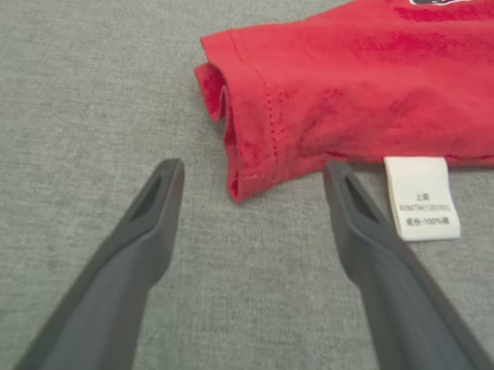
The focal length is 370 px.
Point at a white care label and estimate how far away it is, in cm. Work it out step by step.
Location: (421, 197)
Edges: (415, 157), (430, 241)
Size in the image = √((430 - 415)² + (241 - 157)²) = 85 px
Physical size ≈ 3.2 cm
Depth = focal length · physical size / size in the image = 370 · 3.2 / 85 = 13.9 cm
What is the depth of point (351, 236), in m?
0.081
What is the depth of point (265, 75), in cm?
13.6
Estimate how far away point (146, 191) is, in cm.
8.9
